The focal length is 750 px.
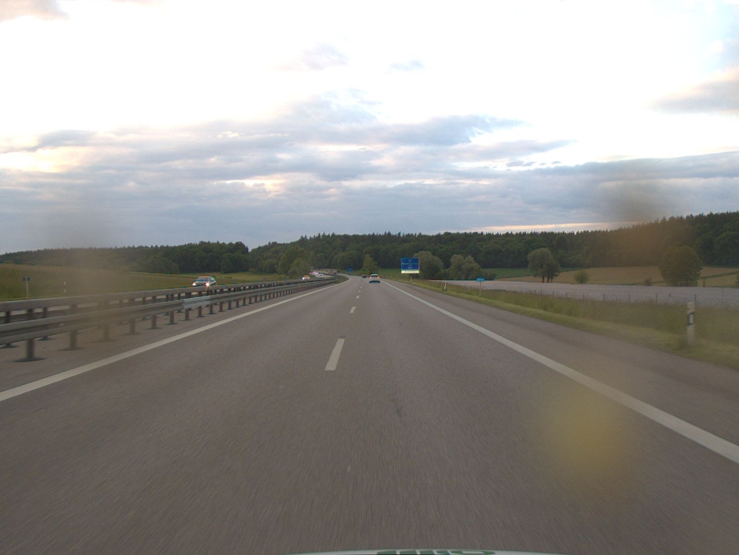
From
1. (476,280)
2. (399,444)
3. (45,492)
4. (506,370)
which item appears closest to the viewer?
(45,492)

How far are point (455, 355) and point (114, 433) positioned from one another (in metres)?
8.36

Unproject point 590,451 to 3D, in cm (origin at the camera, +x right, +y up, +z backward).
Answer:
(199, -150, -669)

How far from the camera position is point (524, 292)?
46056 mm

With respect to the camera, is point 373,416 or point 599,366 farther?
point 599,366

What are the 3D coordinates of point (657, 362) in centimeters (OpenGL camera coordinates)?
(531, -150, -1359)

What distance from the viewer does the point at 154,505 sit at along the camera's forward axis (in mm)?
5134

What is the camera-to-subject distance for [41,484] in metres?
5.66

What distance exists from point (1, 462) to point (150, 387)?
412cm

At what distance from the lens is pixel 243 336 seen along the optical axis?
62.0ft

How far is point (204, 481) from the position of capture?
569 centimetres

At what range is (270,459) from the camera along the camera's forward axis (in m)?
6.36

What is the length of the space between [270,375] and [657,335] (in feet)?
35.5

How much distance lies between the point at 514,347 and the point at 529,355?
185 centimetres

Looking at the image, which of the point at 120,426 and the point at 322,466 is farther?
the point at 120,426

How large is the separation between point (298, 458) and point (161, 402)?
3381mm

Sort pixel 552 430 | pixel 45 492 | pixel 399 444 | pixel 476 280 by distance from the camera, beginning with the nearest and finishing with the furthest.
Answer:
pixel 45 492, pixel 399 444, pixel 552 430, pixel 476 280

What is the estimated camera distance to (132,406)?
9.01 m

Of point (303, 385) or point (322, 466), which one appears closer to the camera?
point (322, 466)

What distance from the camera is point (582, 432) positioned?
7525mm

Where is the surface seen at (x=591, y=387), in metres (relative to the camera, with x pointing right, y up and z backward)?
(3.14, -1.49, -10.45)

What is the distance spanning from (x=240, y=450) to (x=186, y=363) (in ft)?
22.6

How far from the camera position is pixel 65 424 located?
7.87 m
